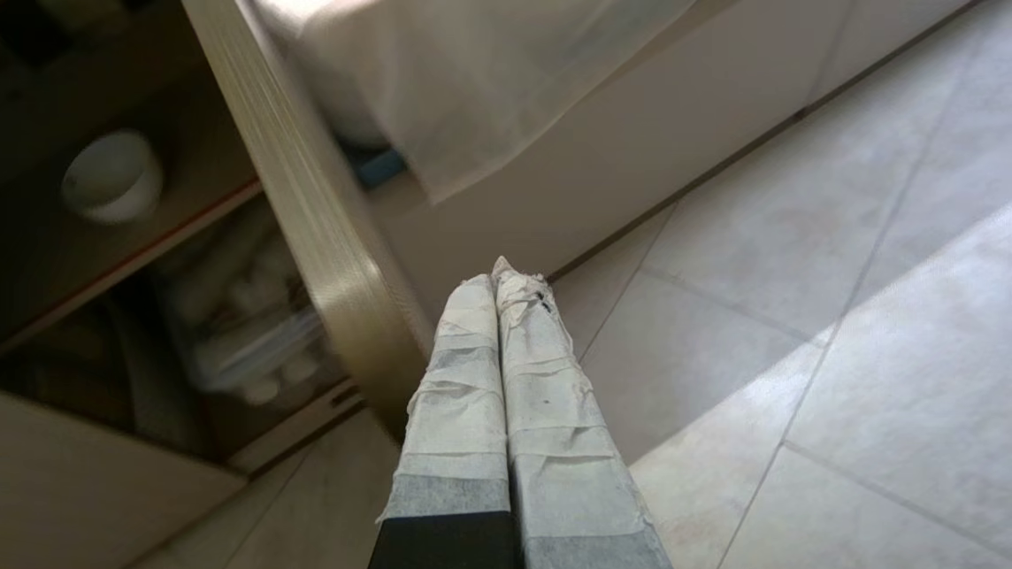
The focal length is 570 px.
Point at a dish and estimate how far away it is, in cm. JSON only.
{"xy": [112, 177], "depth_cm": 69.9}
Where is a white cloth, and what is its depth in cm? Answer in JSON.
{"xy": [481, 80], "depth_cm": 65.5}
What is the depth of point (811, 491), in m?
0.849
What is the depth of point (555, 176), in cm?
80.9
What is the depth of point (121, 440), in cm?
71.2
